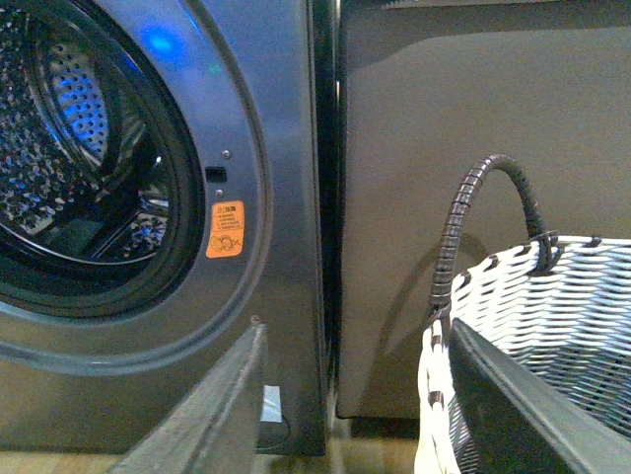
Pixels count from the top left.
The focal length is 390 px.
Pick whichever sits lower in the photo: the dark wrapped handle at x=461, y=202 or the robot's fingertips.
the robot's fingertips
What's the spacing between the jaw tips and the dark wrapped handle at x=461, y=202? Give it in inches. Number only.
6.0
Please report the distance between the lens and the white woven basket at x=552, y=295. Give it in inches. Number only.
12.8
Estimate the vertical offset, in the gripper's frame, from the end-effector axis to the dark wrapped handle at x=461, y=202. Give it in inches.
0.9 down
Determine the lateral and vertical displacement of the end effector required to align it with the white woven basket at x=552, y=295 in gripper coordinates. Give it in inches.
7.4 to the right; 5.2 down
